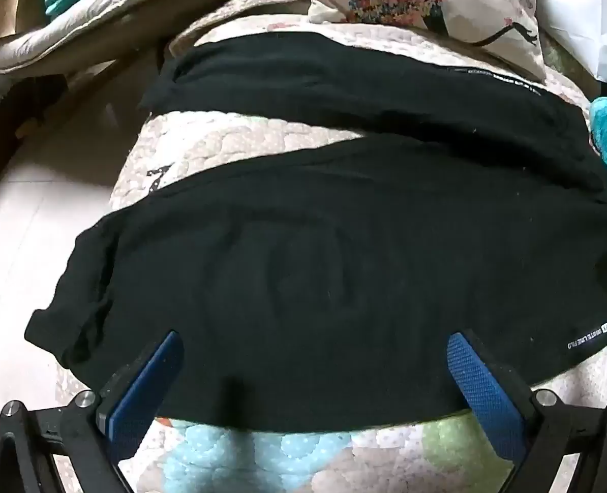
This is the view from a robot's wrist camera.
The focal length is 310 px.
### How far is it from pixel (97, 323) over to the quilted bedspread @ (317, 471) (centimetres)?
I'd say 13.9cm.

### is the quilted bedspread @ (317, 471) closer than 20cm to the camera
yes

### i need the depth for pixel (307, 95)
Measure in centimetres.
About 23.6cm.

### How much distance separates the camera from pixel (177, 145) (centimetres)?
Close to 22.8cm.

